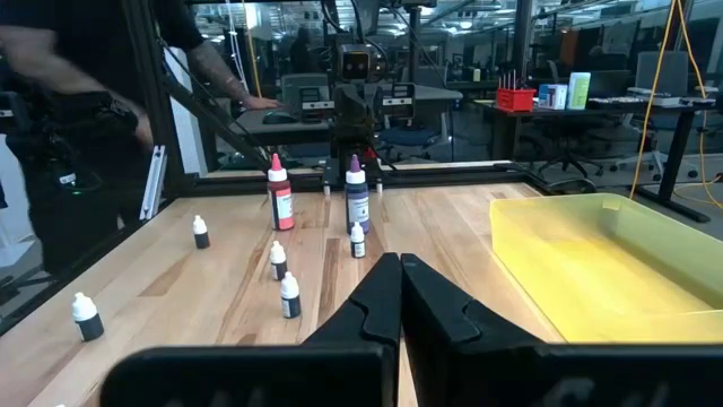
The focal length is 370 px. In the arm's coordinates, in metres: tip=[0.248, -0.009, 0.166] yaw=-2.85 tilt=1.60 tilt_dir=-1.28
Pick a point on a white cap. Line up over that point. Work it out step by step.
White cap: pixel (84, 306)
Where the gripper would land: below the image
Error right in the image ≈ -0.270 m
Error up in the image ≈ 0.185 m
Image right, in the arm's axes = (cos(yaw), sin(yaw)) = (cos(-2.85), sin(-2.85)) = (-0.958, -0.287)
Image up, in the arm's axes = (-sin(yaw), cos(yaw)) = (0.287, -0.958)
Move = error right · image right + error up · image up = -0.270 · (-0.958, -0.287) + 0.185 · (0.287, -0.958) = (0.312, -0.100) m
New position = tip + move = (0.248, -0.009) + (0.312, -0.100) = (0.560, -0.109) m
Distance to move = √(0.312² + (-0.100)²) = 0.328 m
Lined up before the move (within 0.02 m)? 0.328 ≥ 0.02, so no
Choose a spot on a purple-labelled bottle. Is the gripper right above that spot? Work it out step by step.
Purple-labelled bottle: pixel (357, 190)
Where the gripper would land: below the image
Error right in the image ≈ -0.025 m
Error up in the image ≈ 0.354 m
Image right, in the arm's axes = (cos(yaw), sin(yaw)) = (cos(-2.85), sin(-2.85)) = (-0.958, -0.287)
Image up, in the arm's axes = (-sin(yaw), cos(yaw)) = (0.287, -0.958)
Move = error right · image right + error up · image up = -0.025 · (-0.958, -0.287) + 0.354 · (0.287, -0.958) = (0.126, -0.332) m
New position = tip + move = (0.248, -0.009) + (0.126, -0.332) = (0.374, -0.341) m
Distance to move = √(0.126² + (-0.332)²) = 0.355 m
Lined up (within 0.02 m)? 0.355 ≥ 0.02, so no
